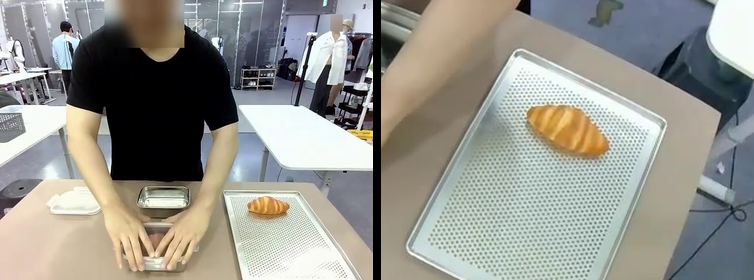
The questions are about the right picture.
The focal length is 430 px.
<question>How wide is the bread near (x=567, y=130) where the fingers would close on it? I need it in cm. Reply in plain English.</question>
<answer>roughly 8cm</answer>
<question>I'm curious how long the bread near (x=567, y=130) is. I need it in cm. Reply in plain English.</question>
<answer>My estimate is 13cm.</answer>
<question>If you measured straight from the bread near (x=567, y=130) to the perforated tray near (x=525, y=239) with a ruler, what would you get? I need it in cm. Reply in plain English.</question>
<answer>Approximately 19cm.</answer>
